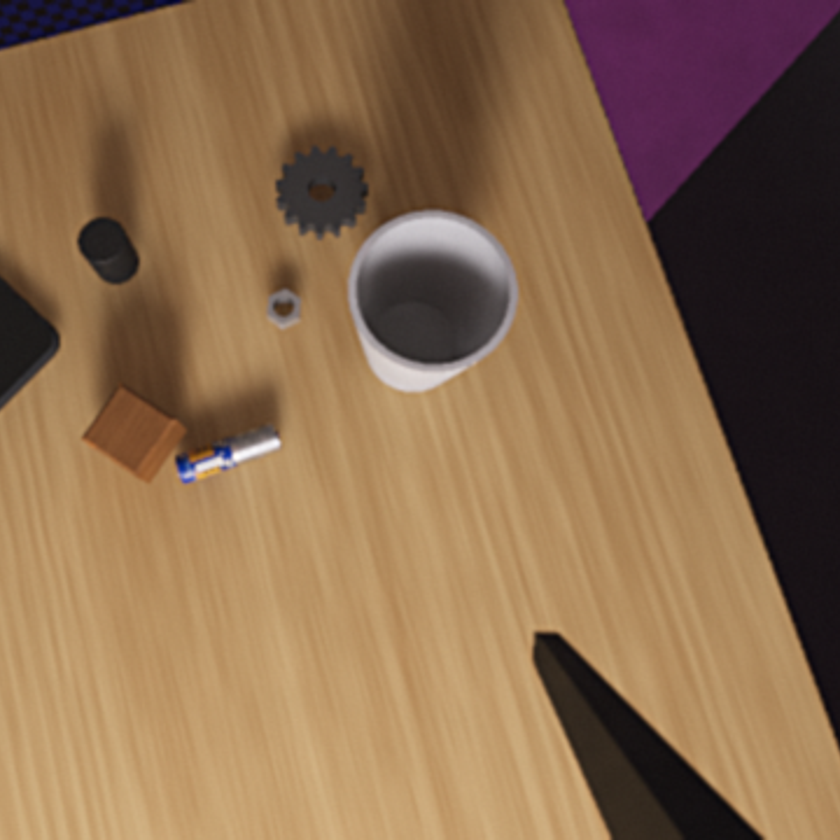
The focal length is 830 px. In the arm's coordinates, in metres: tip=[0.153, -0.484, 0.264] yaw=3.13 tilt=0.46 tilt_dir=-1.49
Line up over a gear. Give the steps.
Gear: pixel (320, 211)
Where the gripper would land: (292, 601)
Offset right in the image ≈ 0.019 m
Offset up in the image ≈ 0.192 m
Image right, in the arm's axes = (cos(yaw), sin(yaw)) = (cos(3.13), sin(3.13)) = (-1.000, 0.012)
Image up, in the arm's axes = (-sin(yaw), cos(yaw)) = (-0.012, -1.000)
Move = offset right * image right + offset up * image up = 0.019 * (-1.000, 0.012) + 0.192 * (-0.012, -1.000) = (-0.021, -0.192) m
Target = tip + move = (0.153, -0.484) + (-0.021, -0.192) = (0.132, -0.676) m
Length of the move = sqrt((-0.021)^2 + (-0.192)^2) = 0.193 m
Lined up already (within 0.02 m)? 0.193 >= 0.02, so no
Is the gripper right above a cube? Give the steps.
Cube: pixel (134, 435)
Where the gripper would land: (292, 601)
Offset right in the image ≈ -0.070 m
Offset up in the image ≈ 0.077 m
Image right, in the arm's axes = (cos(yaw), sin(yaw)) = (cos(3.13), sin(3.13)) = (-1.000, 0.012)
Image up, in the arm's axes = (-sin(yaw), cos(yaw)) = (-0.012, -1.000)
Move = offset right * image right + offset up * image up = -0.070 * (-1.000, 0.012) + 0.077 * (-0.012, -1.000) = (0.069, -0.078) m
Target = tip + move = (0.153, -0.484) + (0.069, -0.078) = (0.222, -0.562) m
Length of the move = sqrt(0.069^2 + (-0.078)^2) = 0.104 m
Lined up (within 0.02 m)? 0.104 >= 0.02, so no
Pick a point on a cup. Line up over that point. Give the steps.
Cup: pixel (430, 297)
Where the gripper would land: (292, 601)
Offset right in the image ≈ 0.071 m
Offset up in the image ≈ 0.144 m
Image right, in the arm's axes = (cos(yaw), sin(yaw)) = (cos(3.13), sin(3.13)) = (-1.000, 0.012)
Image up, in the arm's axes = (-sin(yaw), cos(yaw)) = (-0.012, -1.000)
Move = offset right * image right + offset up * image up = 0.071 * (-1.000, 0.012) + 0.144 * (-0.012, -1.000) = (-0.073, -0.143) m
Target = tip + move = (0.153, -0.484) + (-0.073, -0.143) = (0.080, -0.627) m
Length of the move = sqrt((-0.073)^2 + (-0.143)^2) = 0.161 m
Lined up already (within 0.02 m)? 0.161 >= 0.02, so no
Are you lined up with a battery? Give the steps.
Battery: pixel (227, 453)
Where the gripper would land: (292, 601)
Offset right in the image ≈ -0.029 m
Offset up in the image ≈ 0.070 m
Image right, in the arm's axes = (cos(yaw), sin(yaw)) = (cos(3.13), sin(3.13)) = (-1.000, 0.012)
Image up, in the arm's axes = (-sin(yaw), cos(yaw)) = (-0.012, -1.000)
Move = offset right * image right + offset up * image up = -0.029 * (-1.000, 0.012) + 0.070 * (-0.012, -1.000) = (0.028, -0.070) m
Target = tip + move = (0.153, -0.484) + (0.028, -0.070) = (0.181, -0.554) m
Length of the move = sqrt(0.028^2 + (-0.070)^2) = 0.075 m
Lined up (within 0.02 m)? 0.075 >= 0.02, so no
